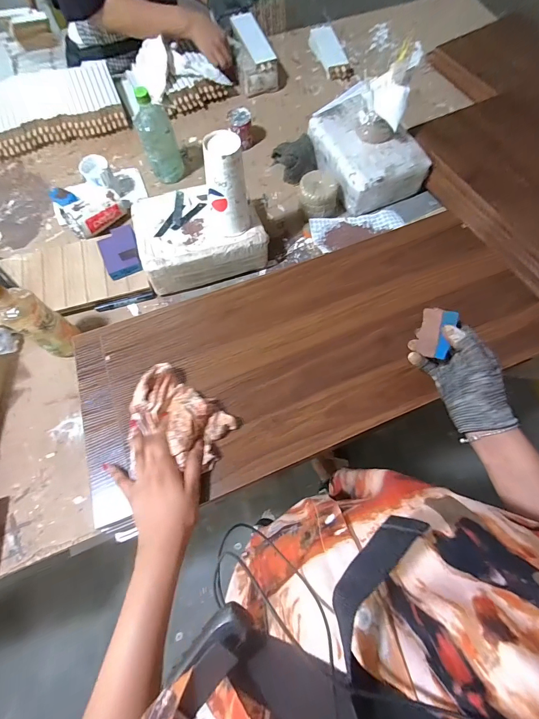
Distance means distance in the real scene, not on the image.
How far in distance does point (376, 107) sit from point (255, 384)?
699 millimetres

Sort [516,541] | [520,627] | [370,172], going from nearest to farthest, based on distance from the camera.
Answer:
1. [520,627]
2. [516,541]
3. [370,172]

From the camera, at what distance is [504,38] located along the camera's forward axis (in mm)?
1116

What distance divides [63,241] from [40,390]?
1.286ft

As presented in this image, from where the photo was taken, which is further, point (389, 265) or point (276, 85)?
point (276, 85)

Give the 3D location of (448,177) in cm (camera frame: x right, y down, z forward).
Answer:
(43.0, -43.6, 79.1)

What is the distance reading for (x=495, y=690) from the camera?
0.149 metres

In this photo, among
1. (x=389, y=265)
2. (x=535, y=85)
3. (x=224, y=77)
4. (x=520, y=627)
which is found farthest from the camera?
(x=535, y=85)

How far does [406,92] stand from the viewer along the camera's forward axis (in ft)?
2.390

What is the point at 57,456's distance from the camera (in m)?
0.612

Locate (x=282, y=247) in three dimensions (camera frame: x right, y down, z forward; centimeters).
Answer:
(3.1, -27.5, 81.3)

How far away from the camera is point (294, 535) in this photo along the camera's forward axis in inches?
13.18

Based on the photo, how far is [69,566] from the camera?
4.466 ft

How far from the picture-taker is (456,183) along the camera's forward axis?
2.596 ft

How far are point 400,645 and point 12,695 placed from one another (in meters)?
1.855

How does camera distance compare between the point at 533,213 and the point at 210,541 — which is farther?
the point at 210,541

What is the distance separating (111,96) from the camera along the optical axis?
0.951 meters

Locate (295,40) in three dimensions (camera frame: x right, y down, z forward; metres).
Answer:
(0.089, -1.085, 1.124)

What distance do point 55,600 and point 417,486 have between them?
1.665m

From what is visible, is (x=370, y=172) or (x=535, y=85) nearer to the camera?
(x=370, y=172)

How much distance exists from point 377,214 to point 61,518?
95.2cm

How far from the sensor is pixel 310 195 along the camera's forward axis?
0.781m

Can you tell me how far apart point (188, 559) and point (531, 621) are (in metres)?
1.337
